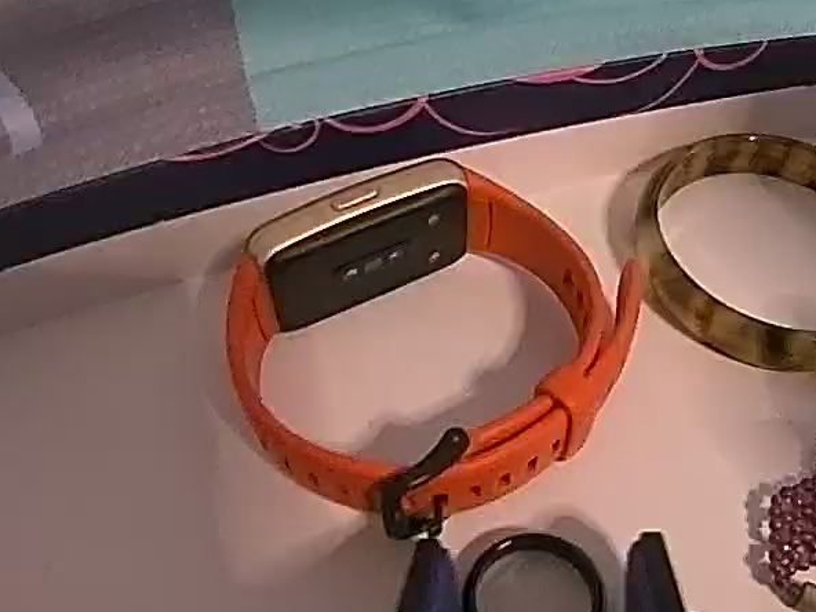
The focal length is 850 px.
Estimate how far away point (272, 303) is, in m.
0.15
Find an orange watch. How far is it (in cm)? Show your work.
Pixel: (356, 246)
Opposite edges: (246, 249), (586, 438)
Size in pixels = √((586 - 246)² + (438 - 249)²) = 389 px
Real size ≈ 6.6 cm
Distance = focal length · real size / size in pixels = 850 · 6.6 / 389 = 14.4 cm
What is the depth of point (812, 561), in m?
0.14
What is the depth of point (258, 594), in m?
0.13
